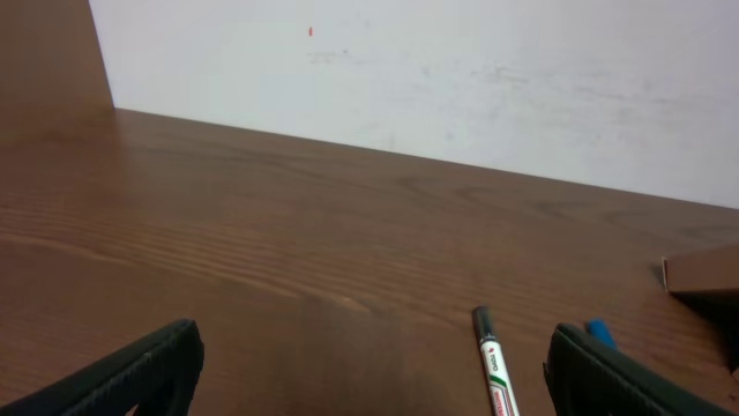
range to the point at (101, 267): 13.4 in
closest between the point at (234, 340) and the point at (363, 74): the point at (234, 340)
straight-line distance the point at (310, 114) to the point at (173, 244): 13.2 in
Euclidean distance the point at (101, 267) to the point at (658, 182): 29.2 in
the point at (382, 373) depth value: 10.8 in
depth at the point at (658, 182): 22.8 in
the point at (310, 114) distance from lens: 25.0 in
